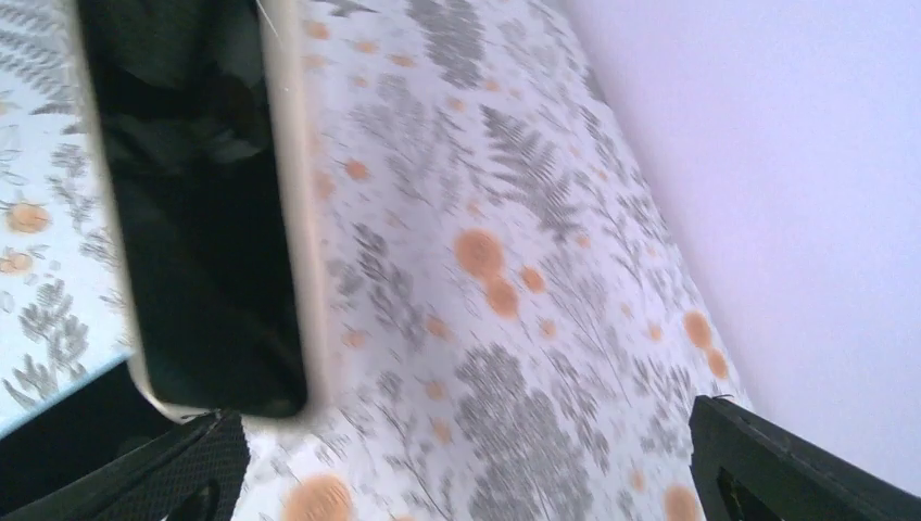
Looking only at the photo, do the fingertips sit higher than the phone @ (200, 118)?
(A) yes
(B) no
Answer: B
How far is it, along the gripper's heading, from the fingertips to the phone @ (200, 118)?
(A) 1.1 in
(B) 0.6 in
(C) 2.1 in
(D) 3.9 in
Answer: C
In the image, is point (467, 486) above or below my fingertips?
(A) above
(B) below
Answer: B
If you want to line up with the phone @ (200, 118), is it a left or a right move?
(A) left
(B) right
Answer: A
